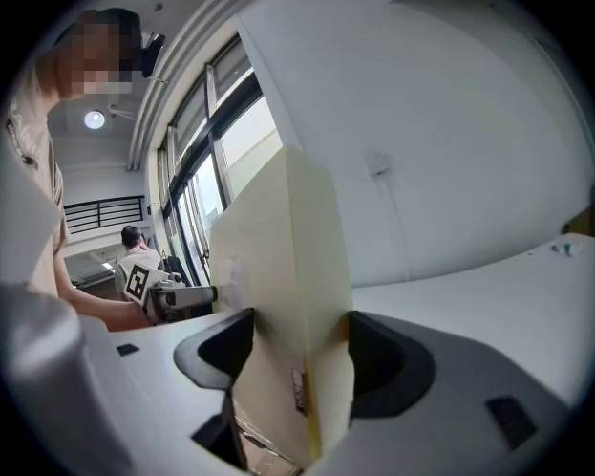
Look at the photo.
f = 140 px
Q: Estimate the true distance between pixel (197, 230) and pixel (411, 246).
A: 88.4 inches
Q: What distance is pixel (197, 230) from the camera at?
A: 69.4 inches
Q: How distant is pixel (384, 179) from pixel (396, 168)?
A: 2.7 inches
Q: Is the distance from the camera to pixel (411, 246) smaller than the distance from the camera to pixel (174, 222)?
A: yep
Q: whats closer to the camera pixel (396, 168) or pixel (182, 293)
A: pixel (182, 293)
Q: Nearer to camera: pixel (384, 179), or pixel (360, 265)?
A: pixel (384, 179)
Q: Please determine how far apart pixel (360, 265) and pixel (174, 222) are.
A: 117.5 inches
